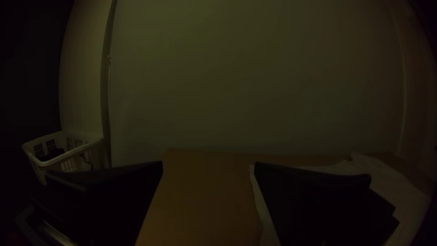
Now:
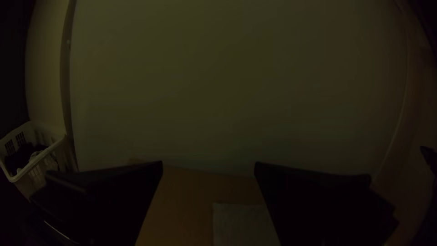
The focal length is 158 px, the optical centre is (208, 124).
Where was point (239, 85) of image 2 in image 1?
[256, 70]
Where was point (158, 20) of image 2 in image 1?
[189, 28]
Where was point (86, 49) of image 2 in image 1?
[128, 54]
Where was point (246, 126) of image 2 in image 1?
[267, 103]
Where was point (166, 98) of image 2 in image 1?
[201, 85]
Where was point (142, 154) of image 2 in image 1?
[179, 139]
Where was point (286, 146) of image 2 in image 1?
[304, 119]
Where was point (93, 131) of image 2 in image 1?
[132, 123]
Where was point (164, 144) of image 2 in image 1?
[200, 126]
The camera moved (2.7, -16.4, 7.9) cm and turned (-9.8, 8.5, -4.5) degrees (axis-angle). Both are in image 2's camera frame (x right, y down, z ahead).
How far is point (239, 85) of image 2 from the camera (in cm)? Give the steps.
Match in image 1: (256, 70)
Lens distortion: too large to triangulate
Depth ≈ 42.1 cm
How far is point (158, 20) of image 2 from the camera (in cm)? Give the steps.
Match in image 1: (189, 28)
Lens distortion: too large to triangulate
Depth ≈ 35.4 cm
